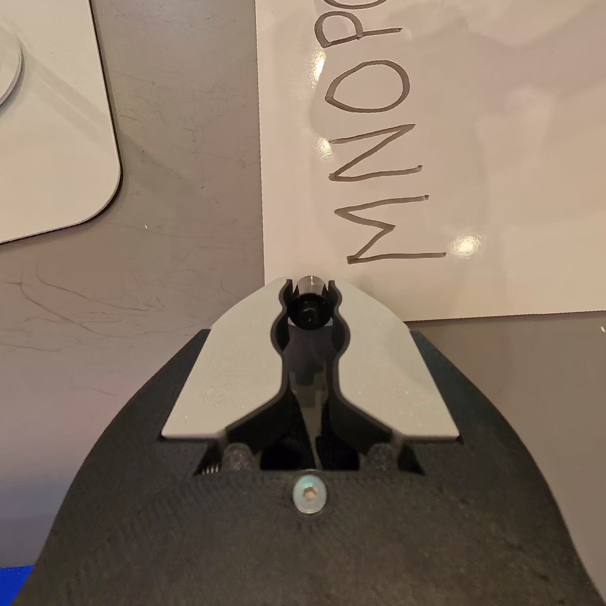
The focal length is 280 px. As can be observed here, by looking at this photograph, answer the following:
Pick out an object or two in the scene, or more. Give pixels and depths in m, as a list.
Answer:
- whiteboard [515,154]: 0.156 m
- small black marker cap [308,308]: 0.113 m

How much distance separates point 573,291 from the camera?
0.142m

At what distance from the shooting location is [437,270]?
0.147 metres

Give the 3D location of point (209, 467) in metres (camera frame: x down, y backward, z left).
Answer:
(0.036, -0.061, 0.020)

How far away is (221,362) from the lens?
0.266 ft

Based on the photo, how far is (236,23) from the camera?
0.177m

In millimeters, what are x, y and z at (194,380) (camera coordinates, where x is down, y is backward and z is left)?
(21, -76, 29)

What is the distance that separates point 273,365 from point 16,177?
193 mm

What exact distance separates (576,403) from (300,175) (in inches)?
7.35

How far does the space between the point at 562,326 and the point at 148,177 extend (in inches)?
9.46

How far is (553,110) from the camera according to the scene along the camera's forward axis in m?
0.160

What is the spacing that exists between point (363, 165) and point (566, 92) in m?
0.132

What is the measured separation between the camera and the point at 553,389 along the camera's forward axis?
13.5cm

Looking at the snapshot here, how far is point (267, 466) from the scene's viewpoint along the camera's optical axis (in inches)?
5.23

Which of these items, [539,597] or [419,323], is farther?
[419,323]

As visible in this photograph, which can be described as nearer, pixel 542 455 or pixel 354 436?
pixel 354 436

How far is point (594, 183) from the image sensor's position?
0.152 m
